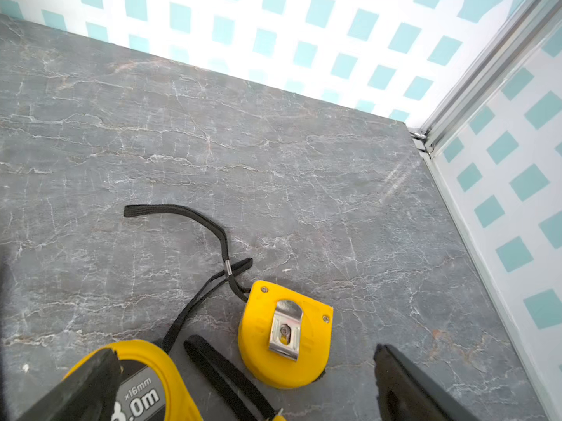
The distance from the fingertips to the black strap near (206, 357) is 8 cm.
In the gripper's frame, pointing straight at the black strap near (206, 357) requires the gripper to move down.
